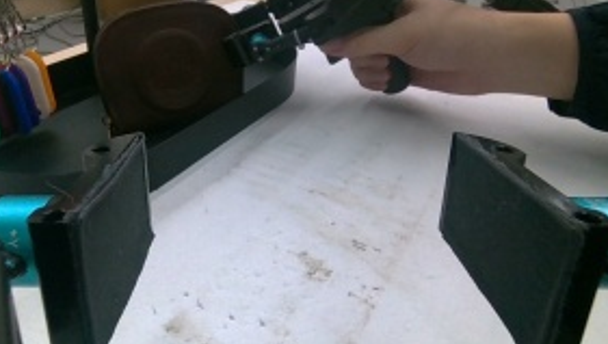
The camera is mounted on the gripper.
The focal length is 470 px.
The spot at pixel [362, 267] is how far from the camera? Round it.
25 centimeters
The pouch at [165, 63] is how far from the camera? Round it.
31 centimeters
The spot at pixel [531, 332] is how far from the camera? Round it.
8 centimeters
